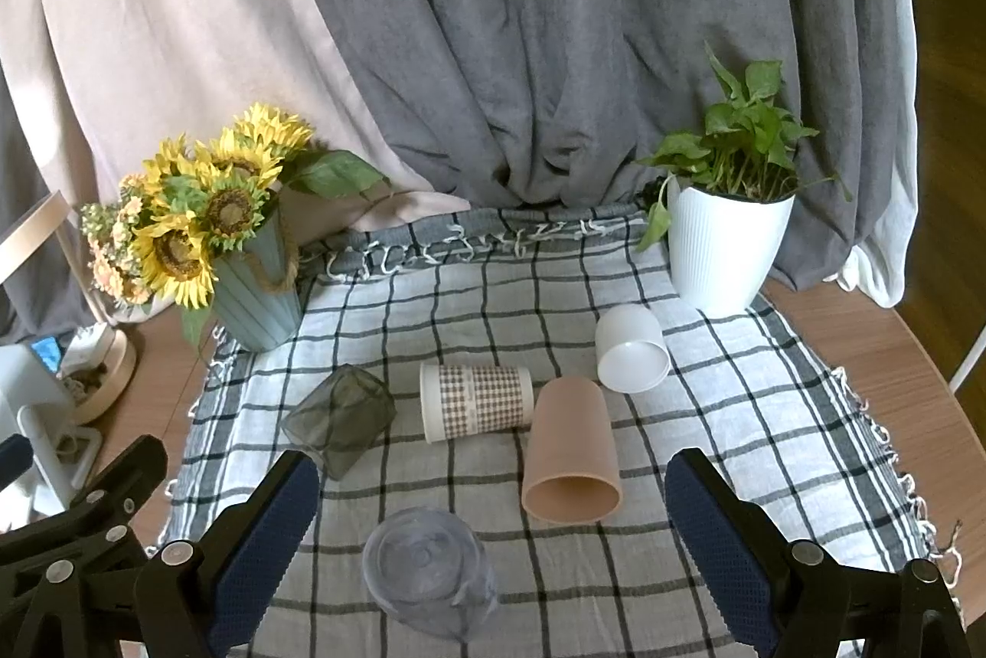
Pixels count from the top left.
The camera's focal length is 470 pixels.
1. If the white cup at pixel <631, 348> slid into the smoky square tumbler at pixel <341, 420>, which way would the smoky square tumbler at pixel <341, 420> get knocked from the camera's view, left or right?
left
2. Someone meant to say 'the left one' of the tan cup at pixel <572, 450> and the potted plant at pixel <726, 251>, as the camera sees them, but said 'the right one' by mistake. Which did they intend, the tan cup at pixel <572, 450> or the potted plant at pixel <726, 251>?
the tan cup
3. Viewed from the camera, which direction does the sunflower vase at pixel <255, 289> move if it trades places with the potted plant at pixel <726, 251>: left or right?
right
4. If I want to set a napkin beside the white cup at pixel <631, 348> on the side facing the smoky square tumbler at pixel <341, 420>, which side of the white cup at pixel <631, 348> is that in the image, left or right?
left
5. If the arm must stay on the far side of the patterned paper cup at pixel <477, 402> from the sunflower vase at pixel <255, 289>, which side of the patterned paper cup at pixel <477, 402> should it be on, left or right?
right
